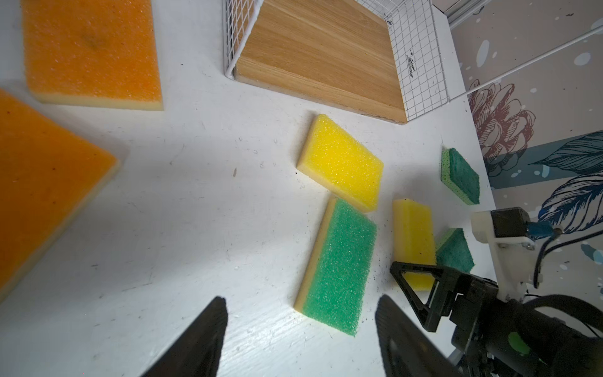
Q1. If a robot correctly reported which side of the yellow foam sponge seen at (336, 161) the orange foam sponge seen at (91, 52) is on, what did it report, left or right?
A1. left

Q2. Which way should I push the yellow foam sponge seen at (336, 161) to get it closer to the orange foam sponge seen at (91, 52): left or right, from the camera's view?
A2. left

